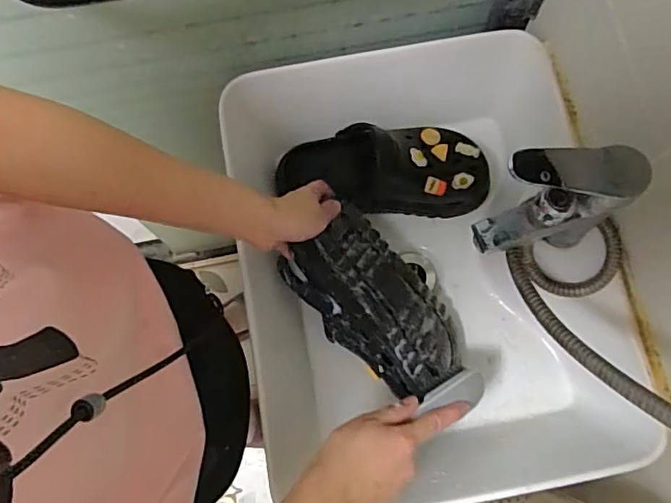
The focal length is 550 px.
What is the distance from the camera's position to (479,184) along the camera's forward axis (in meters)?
0.620

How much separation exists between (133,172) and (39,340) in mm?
129

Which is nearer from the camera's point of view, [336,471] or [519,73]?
[336,471]

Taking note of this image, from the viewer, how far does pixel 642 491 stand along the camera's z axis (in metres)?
0.567

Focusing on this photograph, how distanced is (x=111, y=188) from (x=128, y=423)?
0.554 ft

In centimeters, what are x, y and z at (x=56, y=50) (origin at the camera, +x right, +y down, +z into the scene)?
(-28.0, -20.2, 55.6)

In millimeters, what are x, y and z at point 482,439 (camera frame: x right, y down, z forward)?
(154, 197, 579)

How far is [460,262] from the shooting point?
25.84 inches

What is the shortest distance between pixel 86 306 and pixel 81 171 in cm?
9.8

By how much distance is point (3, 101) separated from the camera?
13.33 inches

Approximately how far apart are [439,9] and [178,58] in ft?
0.961

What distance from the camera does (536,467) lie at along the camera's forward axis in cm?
51.4

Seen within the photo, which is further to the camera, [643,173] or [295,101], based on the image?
[295,101]

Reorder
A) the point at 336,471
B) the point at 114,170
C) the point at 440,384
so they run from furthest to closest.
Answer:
the point at 440,384
the point at 336,471
the point at 114,170

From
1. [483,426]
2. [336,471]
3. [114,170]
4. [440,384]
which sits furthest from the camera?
[483,426]

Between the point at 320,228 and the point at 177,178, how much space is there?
0.491 ft

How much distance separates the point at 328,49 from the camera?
0.642m

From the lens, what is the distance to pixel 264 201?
1.528 ft

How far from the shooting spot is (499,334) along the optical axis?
63.0 cm

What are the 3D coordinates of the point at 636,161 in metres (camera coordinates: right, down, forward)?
(0.222, -0.066, 0.408)

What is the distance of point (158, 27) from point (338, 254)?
29.0 centimetres

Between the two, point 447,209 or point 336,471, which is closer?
point 336,471

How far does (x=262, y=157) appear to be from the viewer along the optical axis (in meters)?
0.644
